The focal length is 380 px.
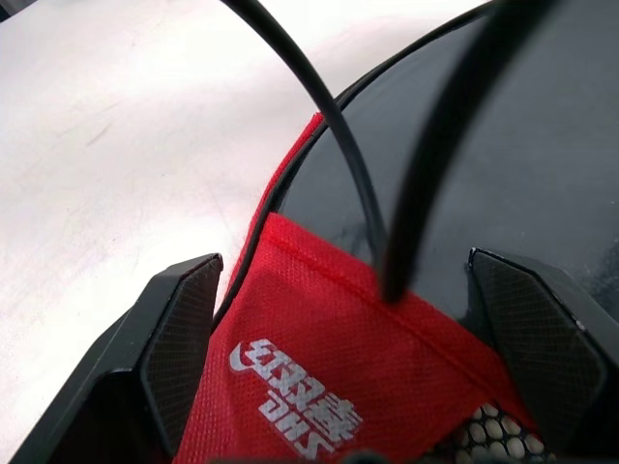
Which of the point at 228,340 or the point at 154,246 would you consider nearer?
the point at 228,340

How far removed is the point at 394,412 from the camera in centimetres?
8.6

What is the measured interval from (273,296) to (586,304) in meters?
0.073

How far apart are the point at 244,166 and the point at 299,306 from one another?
0.089m

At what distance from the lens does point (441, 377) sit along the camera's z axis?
0.088 m

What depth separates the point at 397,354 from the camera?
0.092 m

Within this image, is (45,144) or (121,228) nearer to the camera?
(121,228)

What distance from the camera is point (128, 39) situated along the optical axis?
11.64 inches

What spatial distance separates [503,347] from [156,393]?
0.244 feet

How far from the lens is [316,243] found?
111mm

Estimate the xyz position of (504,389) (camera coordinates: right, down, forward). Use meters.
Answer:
(0.045, 0.035, 0.084)

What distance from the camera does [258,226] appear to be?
5.44 inches

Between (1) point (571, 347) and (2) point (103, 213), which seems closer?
(1) point (571, 347)

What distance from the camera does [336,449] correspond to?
0.085 metres

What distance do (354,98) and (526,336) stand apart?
0.375 ft

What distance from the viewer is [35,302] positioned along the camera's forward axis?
166 millimetres

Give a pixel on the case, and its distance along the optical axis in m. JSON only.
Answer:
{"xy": [319, 387], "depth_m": 0.093}

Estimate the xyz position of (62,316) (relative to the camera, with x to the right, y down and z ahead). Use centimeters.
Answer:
(-10.2, 3.5, 15.7)
